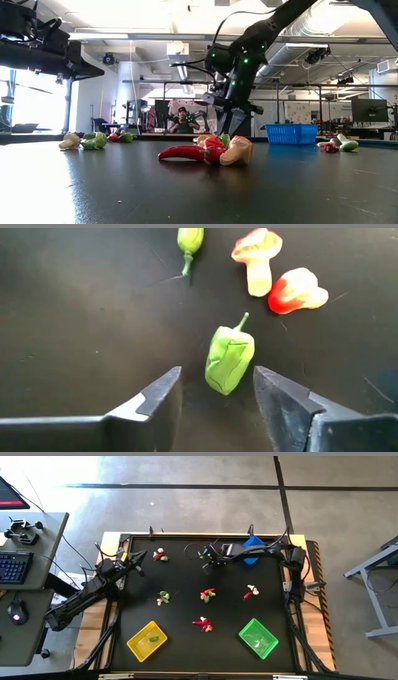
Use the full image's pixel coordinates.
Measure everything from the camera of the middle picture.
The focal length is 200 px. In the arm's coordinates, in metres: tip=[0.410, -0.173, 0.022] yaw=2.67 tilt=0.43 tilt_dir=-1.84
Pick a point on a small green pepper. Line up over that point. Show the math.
Small green pepper: at (229, 358)
Going straight down, the gripper lands at: (222, 373)
Offset right in the picture ≈ 0.004 m
Offset up in the picture ≈ 0.008 m
Picture right, in the arm's axes = (cos(yaw), sin(yaw)) = (cos(2.67), sin(2.67)) = (-0.891, 0.454)
Picture up, in the arm's axes = (-sin(yaw), cos(yaw)) = (-0.454, -0.891)
Move = offset right · picture right + offset up · picture up = 0.004 · (-0.891, 0.454) + 0.008 · (-0.454, -0.891) = (-0.007, -0.005) m
New position = tip + move = (0.410, -0.173) + (-0.007, -0.005) = (0.403, -0.178) m
Distance to move = √((-0.007)² + (-0.005)²) = 0.009 m
Lined up to begin with (within 0.02 m)? 0.009 < 0.02, so yes
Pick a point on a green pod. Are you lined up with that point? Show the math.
Green pod: at (189, 240)
Going straight down, the gripper lands at: (222, 373)
Offset right in the picture ≈ -0.021 m
Offset up in the picture ≈ 0.080 m
Picture right, in the arm's axes = (cos(yaw), sin(yaw)) = (cos(2.67), sin(2.67)) = (-0.891, 0.454)
Picture up, in the arm's axes = (-sin(yaw), cos(yaw)) = (-0.454, -0.891)
Move = offset right · picture right + offset up · picture up = -0.021 · (-0.891, 0.454) + 0.080 · (-0.454, -0.891) = (-0.018, -0.081) m
New position = tip + move = (0.410, -0.173) + (-0.018, -0.081) = (0.392, -0.254) m
Distance to move = √((-0.018)² + (-0.081)²) = 0.083 m
Lined up (within 0.02 m)? 0.083 ≥ 0.02, so no
